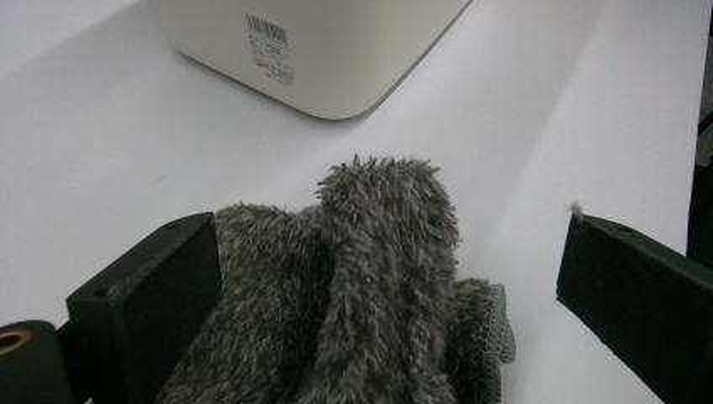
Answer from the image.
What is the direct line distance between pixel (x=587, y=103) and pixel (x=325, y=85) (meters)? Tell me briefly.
The Euclidean distance from pixel (x=587, y=103) to pixel (x=325, y=85) measures 0.177 metres.

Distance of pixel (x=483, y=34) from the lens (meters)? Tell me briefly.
Pixel (x=483, y=34) has a depth from the camera of 0.280 metres.

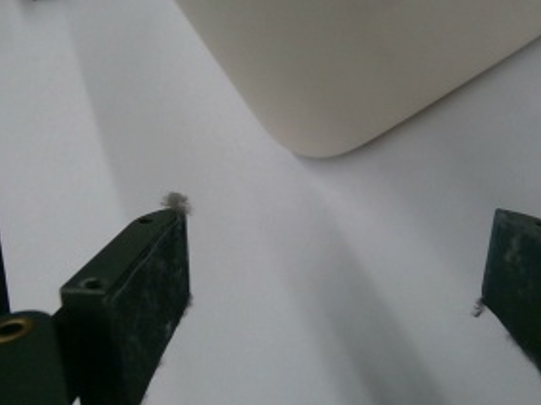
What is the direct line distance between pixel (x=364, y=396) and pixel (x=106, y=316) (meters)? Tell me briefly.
The Euclidean distance from pixel (x=364, y=396) to pixel (x=106, y=316) measures 0.120 metres.

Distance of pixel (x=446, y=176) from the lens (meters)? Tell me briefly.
Pixel (x=446, y=176) has a depth from the camera of 0.180 metres.

